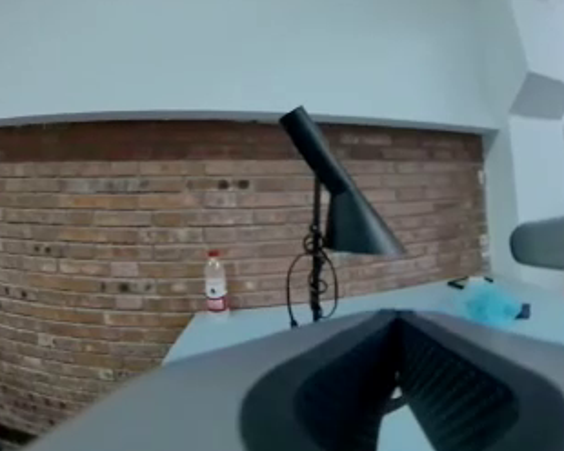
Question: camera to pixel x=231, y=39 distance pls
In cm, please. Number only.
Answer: 86.3

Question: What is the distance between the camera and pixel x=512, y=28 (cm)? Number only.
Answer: 67.0

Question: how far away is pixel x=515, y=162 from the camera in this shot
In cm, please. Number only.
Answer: 81.8

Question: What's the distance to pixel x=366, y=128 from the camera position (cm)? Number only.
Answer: 100.4

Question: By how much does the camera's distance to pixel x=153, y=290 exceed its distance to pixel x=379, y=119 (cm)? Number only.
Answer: 14.8

